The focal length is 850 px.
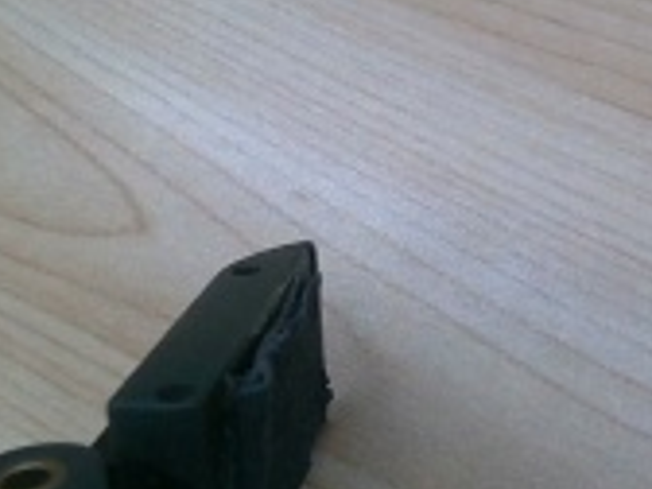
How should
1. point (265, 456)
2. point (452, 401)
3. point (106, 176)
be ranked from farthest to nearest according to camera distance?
1. point (106, 176)
2. point (452, 401)
3. point (265, 456)

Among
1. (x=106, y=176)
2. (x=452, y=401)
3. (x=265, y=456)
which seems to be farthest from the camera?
(x=106, y=176)

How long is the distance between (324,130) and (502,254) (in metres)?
0.035

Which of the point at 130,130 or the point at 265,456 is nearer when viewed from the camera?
the point at 265,456

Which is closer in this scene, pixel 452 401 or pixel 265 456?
pixel 265 456

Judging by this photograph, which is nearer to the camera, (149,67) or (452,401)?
(452,401)

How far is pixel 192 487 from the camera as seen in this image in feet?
0.221

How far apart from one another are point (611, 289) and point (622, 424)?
0.062 ft

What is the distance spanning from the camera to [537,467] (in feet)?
0.332

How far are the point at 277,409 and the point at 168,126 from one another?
2.86 inches

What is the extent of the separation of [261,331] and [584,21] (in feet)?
0.287

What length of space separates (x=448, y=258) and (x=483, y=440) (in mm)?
26

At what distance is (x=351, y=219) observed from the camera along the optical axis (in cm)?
12.3

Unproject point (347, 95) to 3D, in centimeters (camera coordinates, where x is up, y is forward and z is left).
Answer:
(2.4, 13.5, -0.4)

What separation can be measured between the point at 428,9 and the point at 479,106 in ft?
0.074

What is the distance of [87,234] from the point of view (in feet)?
0.426

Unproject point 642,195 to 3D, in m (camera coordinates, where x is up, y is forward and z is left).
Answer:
(0.007, 0.117, -0.046)

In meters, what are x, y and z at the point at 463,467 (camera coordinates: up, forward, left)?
(-0.028, 0.103, -0.017)

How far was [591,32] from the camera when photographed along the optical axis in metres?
0.133

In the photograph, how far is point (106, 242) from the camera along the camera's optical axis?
0.422ft

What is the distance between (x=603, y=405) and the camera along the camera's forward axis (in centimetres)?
10.3

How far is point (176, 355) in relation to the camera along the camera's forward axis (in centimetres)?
7.3

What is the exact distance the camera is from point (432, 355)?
0.363 ft
